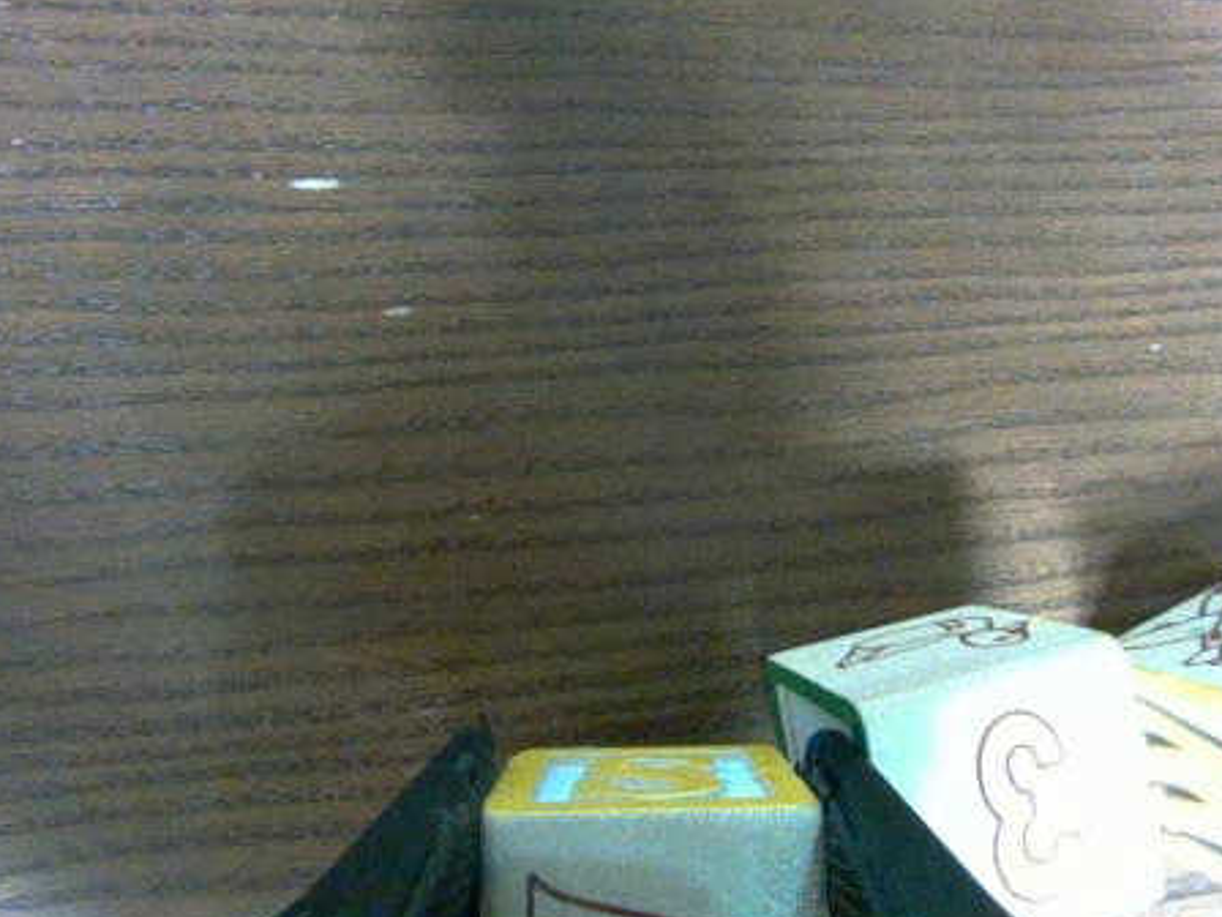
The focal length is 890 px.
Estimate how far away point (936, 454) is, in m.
0.121
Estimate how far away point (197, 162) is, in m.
0.103
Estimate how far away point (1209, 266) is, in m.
0.131
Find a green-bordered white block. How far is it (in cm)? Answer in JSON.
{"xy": [980, 694], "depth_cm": 8.8}
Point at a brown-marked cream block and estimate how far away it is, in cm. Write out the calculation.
Location: (653, 844)
Edge pixels: (484, 850), (822, 850)
Span in pixels = 822 - 484 = 338 px
Real span ~ 2.9 cm
Depth = focal length * real span / span in pixels = 890 * 2.9 / 338 = 7.6 cm
